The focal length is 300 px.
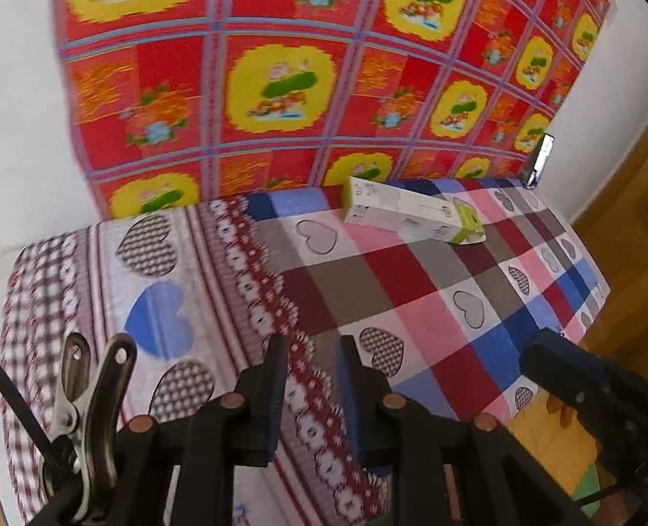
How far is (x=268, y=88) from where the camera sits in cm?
26.8

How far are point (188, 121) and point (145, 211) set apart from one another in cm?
13.8

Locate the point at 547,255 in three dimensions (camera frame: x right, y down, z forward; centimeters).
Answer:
(45.6, -1.6, 48.7)

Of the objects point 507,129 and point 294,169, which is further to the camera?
point 507,129

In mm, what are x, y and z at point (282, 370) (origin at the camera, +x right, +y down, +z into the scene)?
(-14, 38, 100)

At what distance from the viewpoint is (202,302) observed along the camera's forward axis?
28.4cm

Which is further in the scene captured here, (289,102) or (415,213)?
(415,213)

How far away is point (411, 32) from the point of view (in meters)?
0.261

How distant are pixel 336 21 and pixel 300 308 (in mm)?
300

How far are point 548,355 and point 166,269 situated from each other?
335mm

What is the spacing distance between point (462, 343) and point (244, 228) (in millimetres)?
296

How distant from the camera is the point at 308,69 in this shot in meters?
0.266

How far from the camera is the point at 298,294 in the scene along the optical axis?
1.036 ft

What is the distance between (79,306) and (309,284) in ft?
0.847

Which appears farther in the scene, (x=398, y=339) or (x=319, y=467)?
(x=398, y=339)

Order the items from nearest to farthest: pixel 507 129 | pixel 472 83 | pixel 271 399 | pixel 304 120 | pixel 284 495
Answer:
pixel 271 399, pixel 284 495, pixel 304 120, pixel 472 83, pixel 507 129

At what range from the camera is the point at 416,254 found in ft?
1.291

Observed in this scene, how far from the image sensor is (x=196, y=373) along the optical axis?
24.2cm

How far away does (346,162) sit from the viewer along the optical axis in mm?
414

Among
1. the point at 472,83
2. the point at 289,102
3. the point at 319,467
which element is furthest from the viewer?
the point at 472,83

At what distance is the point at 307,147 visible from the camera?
363 mm

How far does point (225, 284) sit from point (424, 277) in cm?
24.3

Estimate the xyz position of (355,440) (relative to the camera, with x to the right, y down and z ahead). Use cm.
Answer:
(0.9, 5.0, 7.3)
